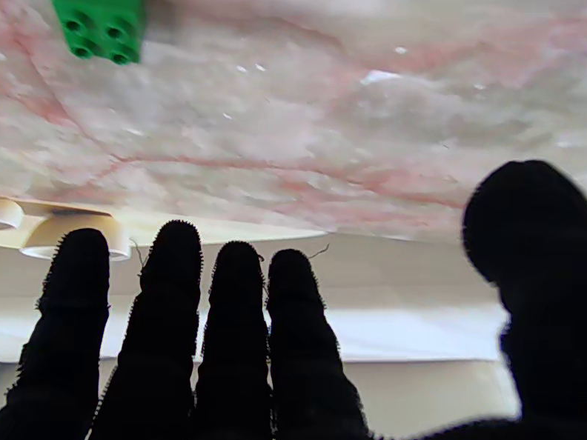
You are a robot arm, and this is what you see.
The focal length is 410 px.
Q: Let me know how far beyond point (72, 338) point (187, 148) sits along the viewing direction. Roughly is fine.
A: About 0.21 m.
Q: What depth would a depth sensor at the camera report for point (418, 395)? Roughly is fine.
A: About 0.47 m.
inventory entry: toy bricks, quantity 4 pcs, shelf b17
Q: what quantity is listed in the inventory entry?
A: 4 pcs
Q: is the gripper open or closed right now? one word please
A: open
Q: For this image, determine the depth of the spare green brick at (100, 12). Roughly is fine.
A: About 0.14 m.
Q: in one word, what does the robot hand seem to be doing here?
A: reaching
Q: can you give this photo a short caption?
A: black robot fingers over a marbled surface
